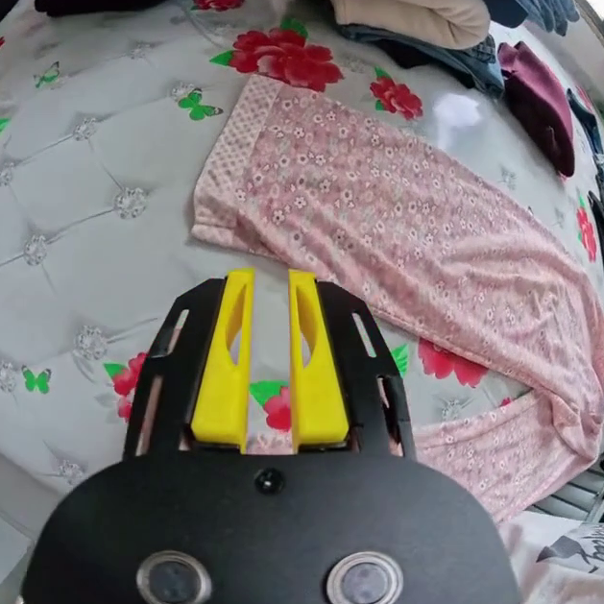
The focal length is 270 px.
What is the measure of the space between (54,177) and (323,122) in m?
0.31

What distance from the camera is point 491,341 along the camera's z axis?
0.30 metres

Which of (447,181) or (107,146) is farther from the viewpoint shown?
(447,181)

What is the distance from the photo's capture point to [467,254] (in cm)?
30.2

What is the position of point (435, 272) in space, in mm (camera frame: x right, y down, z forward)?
(151, -31, 286)

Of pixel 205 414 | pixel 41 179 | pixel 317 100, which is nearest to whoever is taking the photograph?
pixel 205 414

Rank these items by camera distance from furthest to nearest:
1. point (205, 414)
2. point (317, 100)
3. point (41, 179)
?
1. point (317, 100)
2. point (41, 179)
3. point (205, 414)

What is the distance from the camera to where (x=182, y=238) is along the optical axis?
225mm

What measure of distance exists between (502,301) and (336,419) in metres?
0.35

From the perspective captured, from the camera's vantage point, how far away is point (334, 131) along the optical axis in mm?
268

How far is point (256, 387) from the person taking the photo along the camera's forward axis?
9.34 inches

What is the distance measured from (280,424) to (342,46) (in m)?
0.49

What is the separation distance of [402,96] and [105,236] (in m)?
0.41

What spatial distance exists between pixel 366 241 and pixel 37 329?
13.50 inches

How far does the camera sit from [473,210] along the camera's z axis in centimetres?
31.3

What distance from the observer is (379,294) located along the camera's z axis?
0.27m

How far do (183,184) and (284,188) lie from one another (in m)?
0.10

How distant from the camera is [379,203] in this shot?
27.5cm

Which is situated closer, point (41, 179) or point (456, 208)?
point (41, 179)

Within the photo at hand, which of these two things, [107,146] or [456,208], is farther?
[456,208]

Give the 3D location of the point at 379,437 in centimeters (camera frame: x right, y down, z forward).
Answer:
(2.1, 3.6, 6.6)

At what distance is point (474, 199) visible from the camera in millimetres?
316

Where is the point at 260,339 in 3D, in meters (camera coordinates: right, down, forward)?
(-0.036, 0.033, 0.239)
